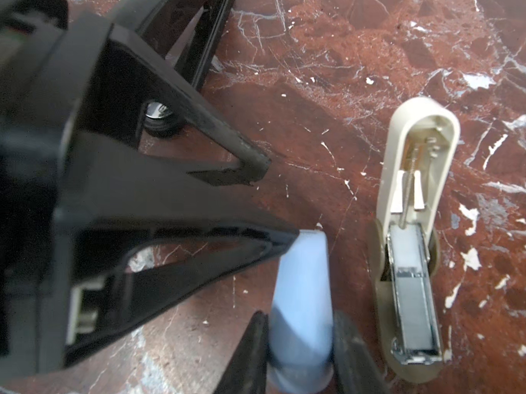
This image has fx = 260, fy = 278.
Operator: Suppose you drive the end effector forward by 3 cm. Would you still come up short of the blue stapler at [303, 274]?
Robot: nope
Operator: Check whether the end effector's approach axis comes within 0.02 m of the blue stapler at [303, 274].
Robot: yep
